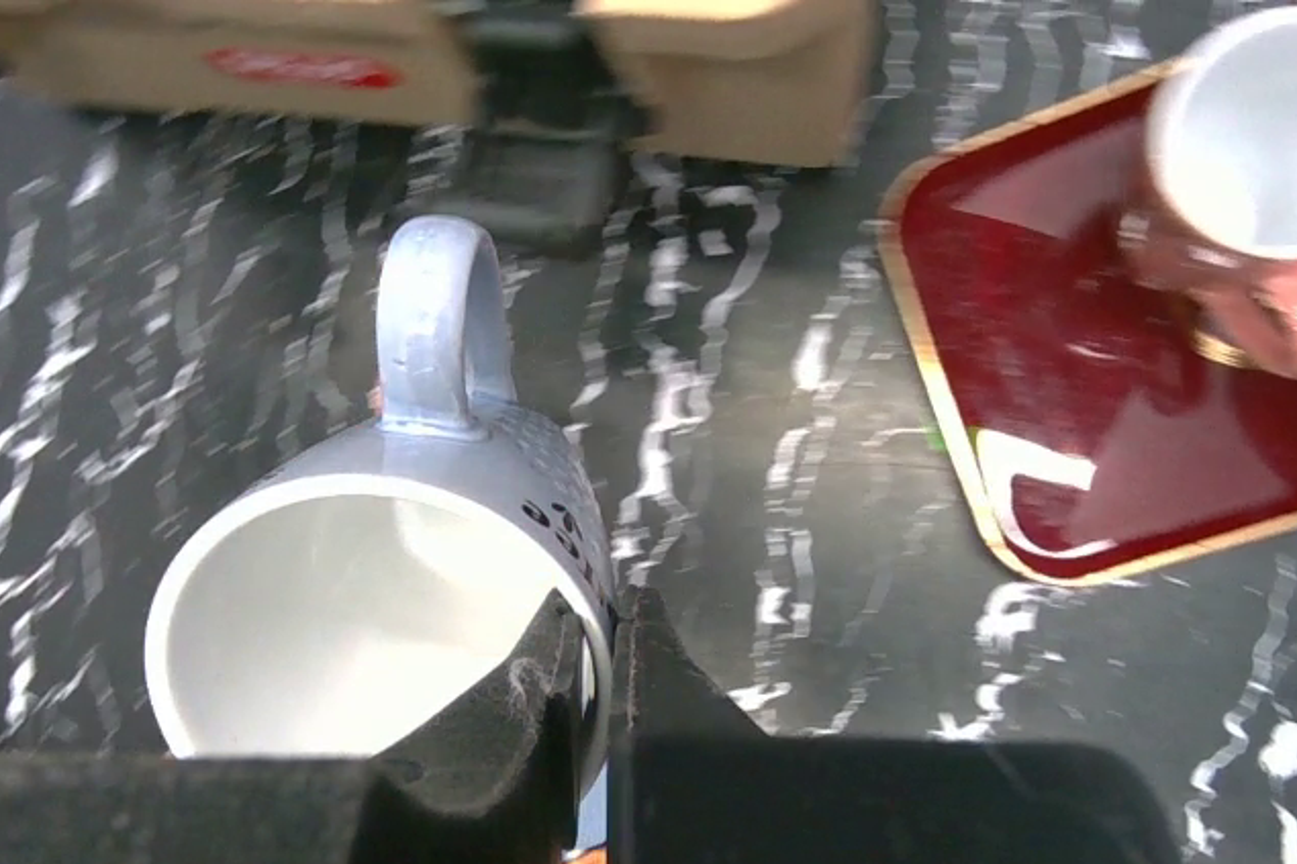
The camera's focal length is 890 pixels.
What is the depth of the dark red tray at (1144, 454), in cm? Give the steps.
Actual size ≈ 17.3 cm
Edge pixels: (1052, 110), (1223, 545)
Size in the image = sqrt((1223 - 1052)^2 + (545 - 110)^2) = 467 px
Distance from the camera = focal length * actual size / size in the image = 890 * 17.3 / 467 = 33.0 cm
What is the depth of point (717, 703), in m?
0.092
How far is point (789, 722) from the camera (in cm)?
35.9
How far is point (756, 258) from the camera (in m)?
0.365
